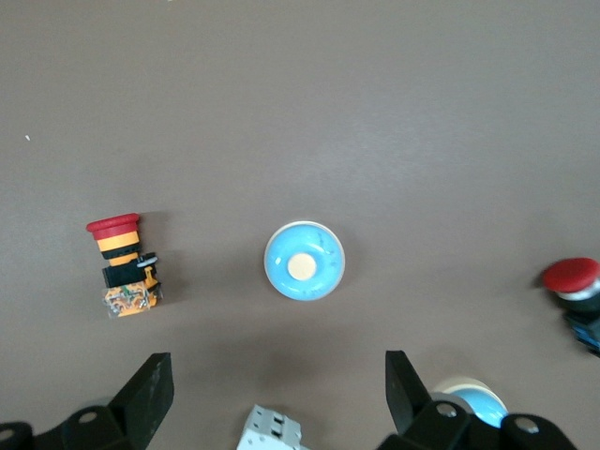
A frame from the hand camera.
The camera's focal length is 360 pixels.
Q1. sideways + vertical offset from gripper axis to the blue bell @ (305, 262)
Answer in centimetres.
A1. 1.4 centimetres to the right; 2.2 centimetres up

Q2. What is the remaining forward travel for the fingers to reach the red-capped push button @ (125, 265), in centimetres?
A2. 11.8 centimetres

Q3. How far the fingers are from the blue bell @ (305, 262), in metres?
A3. 0.107 metres

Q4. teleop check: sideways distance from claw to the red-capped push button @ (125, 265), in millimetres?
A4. 124 millimetres to the left

